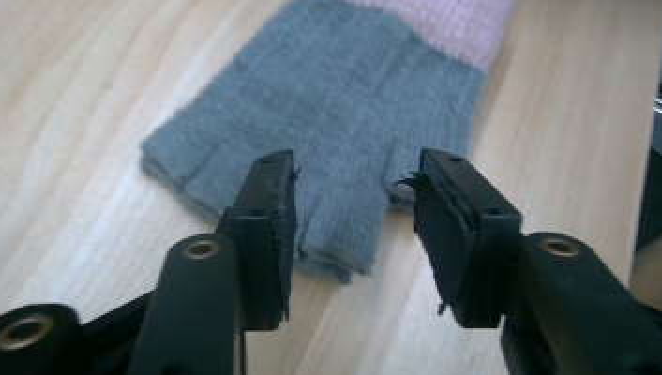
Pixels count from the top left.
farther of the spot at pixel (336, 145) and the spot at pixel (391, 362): The spot at pixel (336, 145).
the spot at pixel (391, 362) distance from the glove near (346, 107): 4.1 inches.
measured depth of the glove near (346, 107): 7.1 inches.
